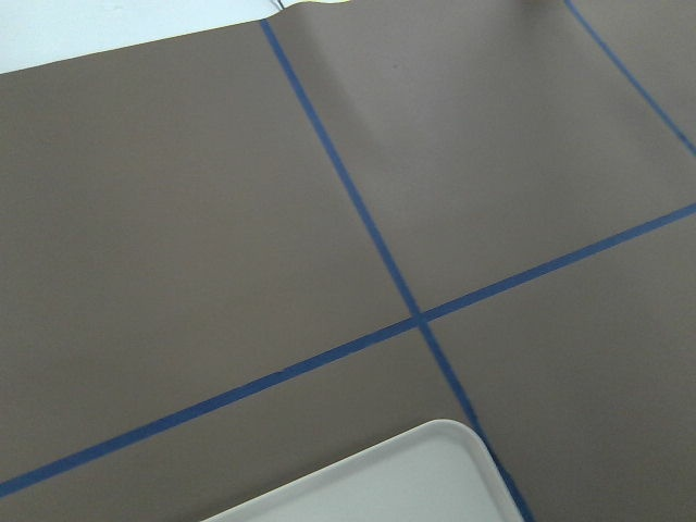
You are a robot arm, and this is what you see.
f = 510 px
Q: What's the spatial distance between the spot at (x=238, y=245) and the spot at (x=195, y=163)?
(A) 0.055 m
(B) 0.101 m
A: B
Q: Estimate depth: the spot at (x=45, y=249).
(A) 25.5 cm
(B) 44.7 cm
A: B
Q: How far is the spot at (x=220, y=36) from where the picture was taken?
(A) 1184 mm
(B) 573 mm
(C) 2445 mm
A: B
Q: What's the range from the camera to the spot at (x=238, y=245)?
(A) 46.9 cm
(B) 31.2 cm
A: A
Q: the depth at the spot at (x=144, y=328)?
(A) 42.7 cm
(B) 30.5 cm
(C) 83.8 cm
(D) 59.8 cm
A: A
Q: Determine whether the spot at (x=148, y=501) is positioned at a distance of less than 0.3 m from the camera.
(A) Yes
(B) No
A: B
